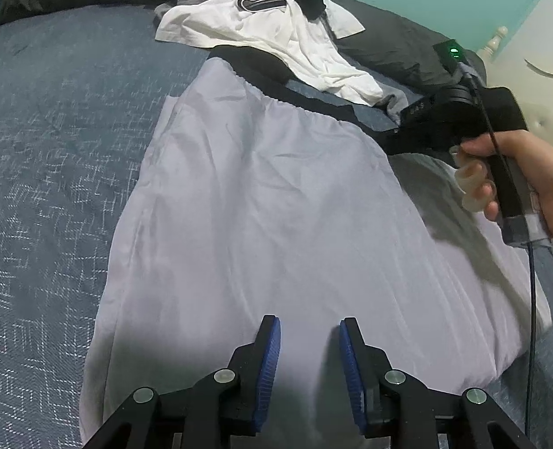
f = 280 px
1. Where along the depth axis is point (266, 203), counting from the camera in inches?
6.1 in or so.
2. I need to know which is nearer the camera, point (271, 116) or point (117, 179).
Point (117, 179) is in front.
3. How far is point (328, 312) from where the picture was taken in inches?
Its depth is about 5.1 in.
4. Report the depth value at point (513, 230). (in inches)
6.1 in, roughly.
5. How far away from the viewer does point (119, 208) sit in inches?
About 5.8 in.
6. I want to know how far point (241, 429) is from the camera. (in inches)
About 2.4 in.
